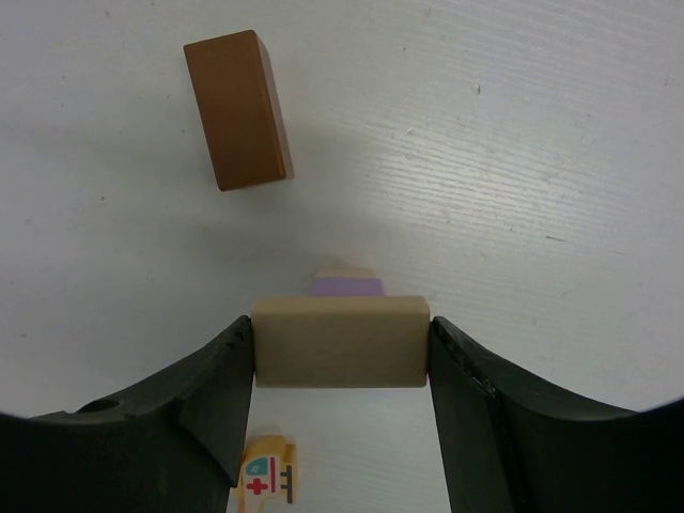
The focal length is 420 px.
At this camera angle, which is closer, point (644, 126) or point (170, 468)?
point (170, 468)

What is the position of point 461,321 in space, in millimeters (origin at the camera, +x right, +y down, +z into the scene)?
(59, 32, 216)

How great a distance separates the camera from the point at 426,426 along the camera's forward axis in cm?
22.8

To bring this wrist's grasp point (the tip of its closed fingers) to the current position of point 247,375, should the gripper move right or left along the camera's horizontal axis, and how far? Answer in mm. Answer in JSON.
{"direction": "left", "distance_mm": 28}

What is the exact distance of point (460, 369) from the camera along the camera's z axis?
101mm

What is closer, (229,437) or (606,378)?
(229,437)

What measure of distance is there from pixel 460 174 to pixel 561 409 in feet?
0.498

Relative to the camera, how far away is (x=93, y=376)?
224 millimetres

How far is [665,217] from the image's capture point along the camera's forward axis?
205mm

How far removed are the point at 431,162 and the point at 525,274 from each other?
7.4 cm

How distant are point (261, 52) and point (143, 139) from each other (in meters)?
0.075

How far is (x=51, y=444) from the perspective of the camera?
1.80 inches

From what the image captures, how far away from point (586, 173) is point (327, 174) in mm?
125

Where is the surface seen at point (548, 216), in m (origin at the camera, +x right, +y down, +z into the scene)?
(0.099, -0.021, 0.206)

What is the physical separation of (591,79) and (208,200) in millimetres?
190

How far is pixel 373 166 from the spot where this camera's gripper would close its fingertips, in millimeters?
88

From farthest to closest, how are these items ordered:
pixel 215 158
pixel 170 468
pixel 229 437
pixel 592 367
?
pixel 592 367
pixel 215 158
pixel 229 437
pixel 170 468

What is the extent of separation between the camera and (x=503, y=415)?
0.074 meters

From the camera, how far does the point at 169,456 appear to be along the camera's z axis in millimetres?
72

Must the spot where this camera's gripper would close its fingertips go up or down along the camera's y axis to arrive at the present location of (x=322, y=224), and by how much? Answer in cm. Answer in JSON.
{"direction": "up", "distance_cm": 4.0}

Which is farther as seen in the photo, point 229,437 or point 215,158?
point 215,158

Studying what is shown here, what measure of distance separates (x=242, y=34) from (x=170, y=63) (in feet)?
0.163

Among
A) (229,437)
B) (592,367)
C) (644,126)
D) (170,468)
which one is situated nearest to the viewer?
(170,468)

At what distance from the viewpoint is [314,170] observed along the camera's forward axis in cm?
20.3

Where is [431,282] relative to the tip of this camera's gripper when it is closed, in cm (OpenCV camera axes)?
(4.4, -1.2, 6.4)

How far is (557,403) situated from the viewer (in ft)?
0.235

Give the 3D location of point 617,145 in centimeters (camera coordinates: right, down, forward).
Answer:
(12.9, -5.4, 19.9)
